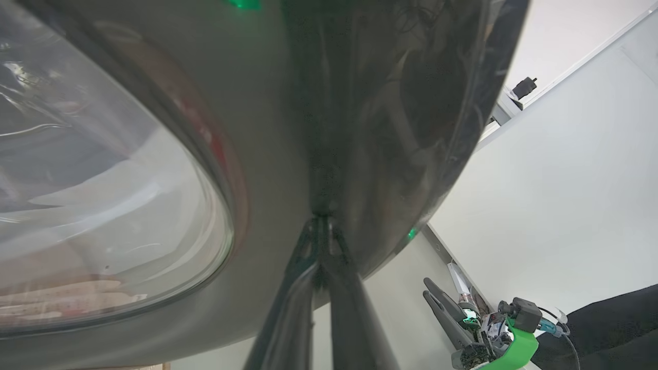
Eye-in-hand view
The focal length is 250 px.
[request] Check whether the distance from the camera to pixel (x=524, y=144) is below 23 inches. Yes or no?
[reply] No.
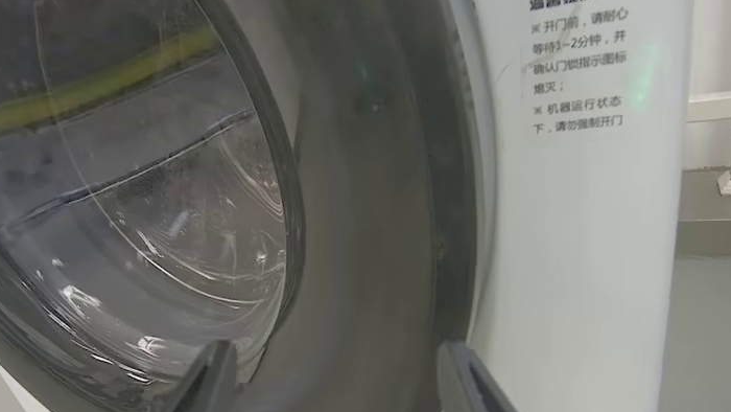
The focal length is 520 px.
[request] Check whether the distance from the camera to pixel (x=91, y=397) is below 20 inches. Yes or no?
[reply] Yes.
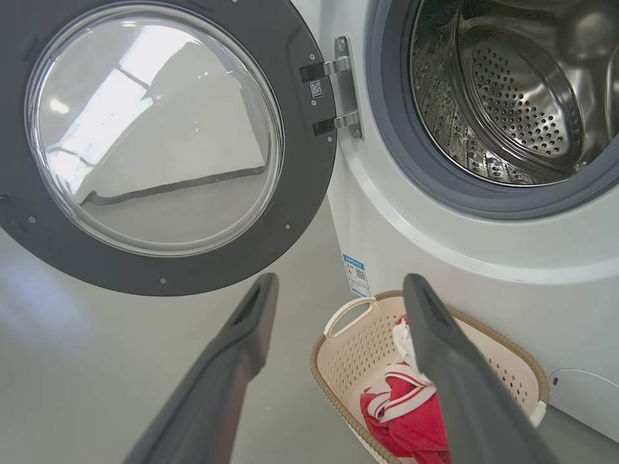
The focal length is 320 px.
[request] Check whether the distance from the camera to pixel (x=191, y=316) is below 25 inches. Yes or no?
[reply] No.
